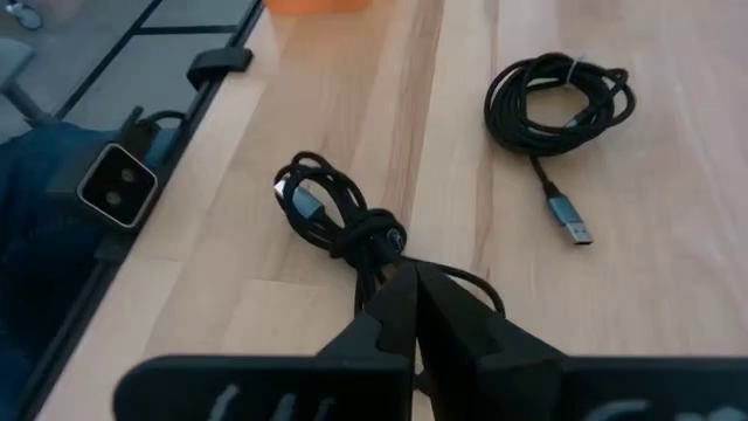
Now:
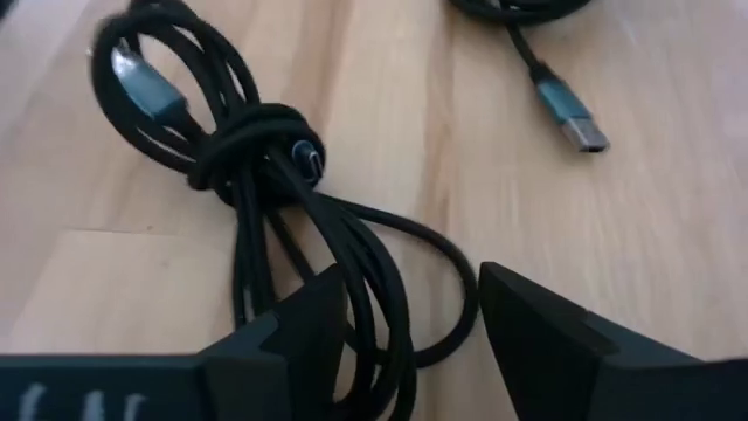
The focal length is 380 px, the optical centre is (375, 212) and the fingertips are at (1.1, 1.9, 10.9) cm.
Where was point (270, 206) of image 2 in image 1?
[376, 266]
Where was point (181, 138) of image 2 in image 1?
[322, 229]
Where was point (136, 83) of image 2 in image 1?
[299, 201]
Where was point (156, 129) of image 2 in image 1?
[309, 225]
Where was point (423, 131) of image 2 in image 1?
[474, 222]
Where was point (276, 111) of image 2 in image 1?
[378, 213]
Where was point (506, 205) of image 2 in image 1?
[527, 275]
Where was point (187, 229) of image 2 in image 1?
[325, 281]
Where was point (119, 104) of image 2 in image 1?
[292, 214]
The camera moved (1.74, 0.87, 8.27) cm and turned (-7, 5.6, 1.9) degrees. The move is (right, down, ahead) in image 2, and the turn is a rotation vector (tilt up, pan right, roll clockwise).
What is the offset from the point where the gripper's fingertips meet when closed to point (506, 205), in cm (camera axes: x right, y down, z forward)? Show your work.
Same point in image 1: (527, 275)
Lens distortion: small
Without the rotation = (527, 275) rotated by (7, -5.6, -1.9) degrees = (485, 222)
Shift in x = 485 − 506 = -21 px
Pixels from centre = 485 − 375 = 110 px
Depth = (focal length × move right − pixels from centre × move ahead) / shift = (380 × 1.74 − 110 × 8.27) / (-21) = (661.2 − 909.7) / (-21) = -248.5 / (-21) = 11.8 cm
Right of the camera = (x − centre x) × depth / focal length = (506 − 375) × 11.8 / 380 = 4.1 cm
Down from the camera = (y − centre y) × depth / focal length = (205 − 212) × 11.8 / 380 = -0.2 cm
From the fingertips = (right, down, depth) − fingertips = (4.1, -0.2, 11.8) − (1.1, 1.9, 10.9) = (3.0, -2.1, 0.9) cm
Is that point where the fingertips would close? no
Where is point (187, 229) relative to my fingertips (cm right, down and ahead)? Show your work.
Same point in image 1: (325, 281)
Lens distortion: small
Without the rotation = (325, 281) rotated by (7, -5.6, -1.9) degrees = (289, 237)
Shift in x = 289 − 187 = 102 px
Pixels from centre = 289 − 375 = -86 px
Depth = (focal length × move right − pixels from centre × move ahead) / shift = (380 × 1.74 − (-86) × 8.27) / 102 = (661.2 − (-711.22)) / 102 = 1372.42 / 102 = 13.5 cm
Right of the camera = (x − centre x) × depth / focal length = (187 − 375) × 13.5 / 380 = -6.7 cm
Down from the camera = (y − centre y) × depth / focal length = (229 − 212) × 13.5 / 380 = 0.6 cm
From the fingertips = (right, down, depth) − fingertips = (-6.7, 0.6, 13.5) − (1.1, 1.9, 10.9) = (-7.8, -1.3, 2.6) cm
Is that point where the fingertips would close? no
